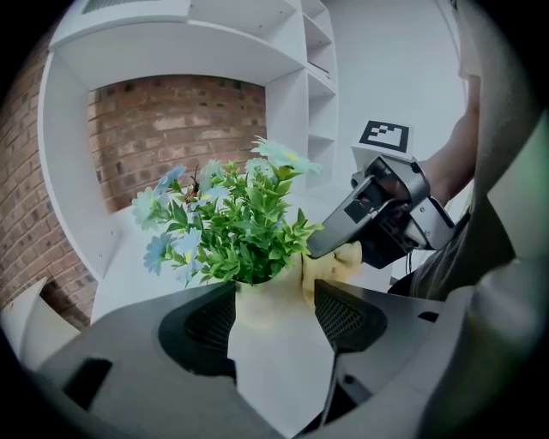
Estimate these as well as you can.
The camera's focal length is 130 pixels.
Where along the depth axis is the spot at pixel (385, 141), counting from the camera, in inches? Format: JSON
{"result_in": 3.9}
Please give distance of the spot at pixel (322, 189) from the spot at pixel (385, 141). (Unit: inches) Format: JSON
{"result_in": 20.9}
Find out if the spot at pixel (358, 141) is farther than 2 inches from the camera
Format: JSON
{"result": true}
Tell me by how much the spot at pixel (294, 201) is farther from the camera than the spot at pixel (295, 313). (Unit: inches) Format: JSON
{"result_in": 13.1}
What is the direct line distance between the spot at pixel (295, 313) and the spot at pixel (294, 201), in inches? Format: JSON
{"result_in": 15.1}
